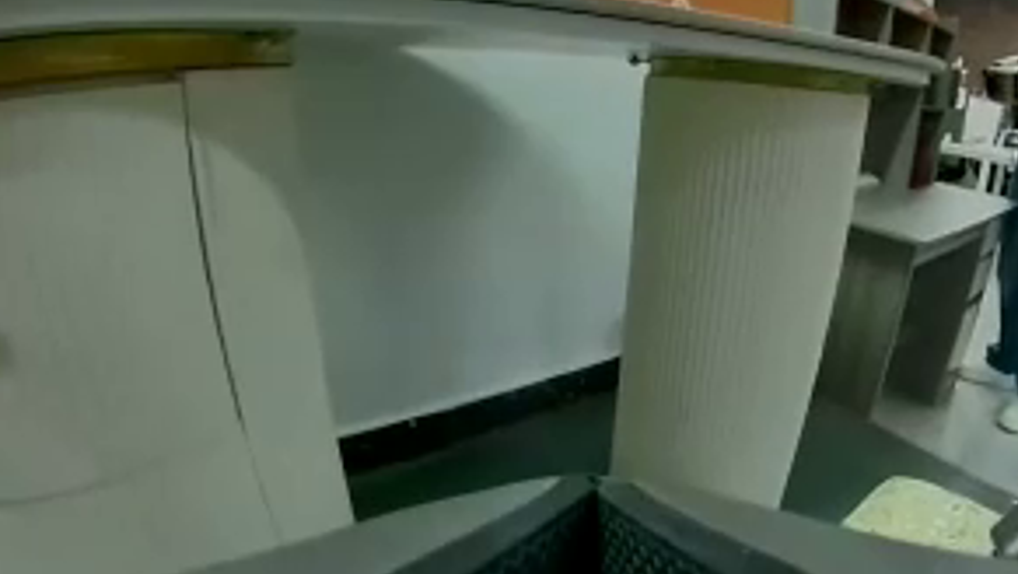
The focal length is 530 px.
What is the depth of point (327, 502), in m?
0.434
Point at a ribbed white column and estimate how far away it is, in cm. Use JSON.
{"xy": [743, 166], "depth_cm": 54.8}
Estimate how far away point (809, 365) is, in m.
0.672
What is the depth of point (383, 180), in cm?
78.0
